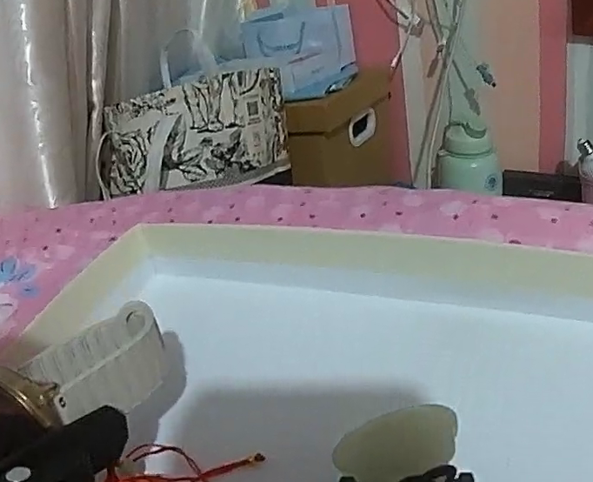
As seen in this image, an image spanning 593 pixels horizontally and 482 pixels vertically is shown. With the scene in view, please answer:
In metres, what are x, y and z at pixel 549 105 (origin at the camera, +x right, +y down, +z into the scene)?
(0.425, -0.254, 0.846)

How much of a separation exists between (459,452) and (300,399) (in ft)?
0.218

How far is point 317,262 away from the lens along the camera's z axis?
0.253 metres

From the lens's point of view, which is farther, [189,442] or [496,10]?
[496,10]

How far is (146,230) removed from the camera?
297mm

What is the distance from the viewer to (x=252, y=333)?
0.244 metres

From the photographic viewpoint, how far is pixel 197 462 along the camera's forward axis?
18.5 cm

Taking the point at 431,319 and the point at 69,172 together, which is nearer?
the point at 431,319

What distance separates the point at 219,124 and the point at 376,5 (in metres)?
0.438

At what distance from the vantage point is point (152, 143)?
639 millimetres

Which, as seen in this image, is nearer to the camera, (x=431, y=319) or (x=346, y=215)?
(x=431, y=319)

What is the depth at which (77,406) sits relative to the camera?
0.159 metres

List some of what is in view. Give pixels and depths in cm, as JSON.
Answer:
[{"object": "pale jade pendant", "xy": [397, 445], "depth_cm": 11.8}, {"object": "watch", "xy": [41, 398], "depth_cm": 15.0}]

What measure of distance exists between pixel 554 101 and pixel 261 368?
823 millimetres

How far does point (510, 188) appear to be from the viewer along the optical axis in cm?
91.3

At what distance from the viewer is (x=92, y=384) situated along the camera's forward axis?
0.545 feet

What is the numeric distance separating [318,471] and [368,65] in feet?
2.926

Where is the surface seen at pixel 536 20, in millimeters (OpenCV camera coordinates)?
(375, -390, 785)
